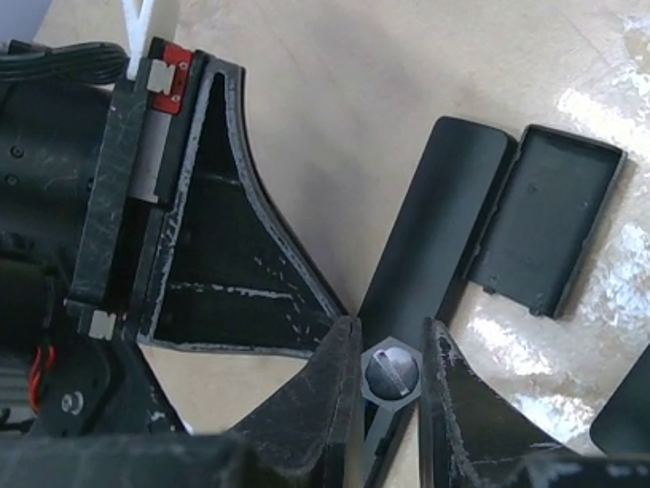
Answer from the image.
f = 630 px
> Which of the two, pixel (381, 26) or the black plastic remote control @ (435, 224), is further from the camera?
pixel (381, 26)
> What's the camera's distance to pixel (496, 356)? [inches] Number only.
9
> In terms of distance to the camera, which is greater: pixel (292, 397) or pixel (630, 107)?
pixel (630, 107)
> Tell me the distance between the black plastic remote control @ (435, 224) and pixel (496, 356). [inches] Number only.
2
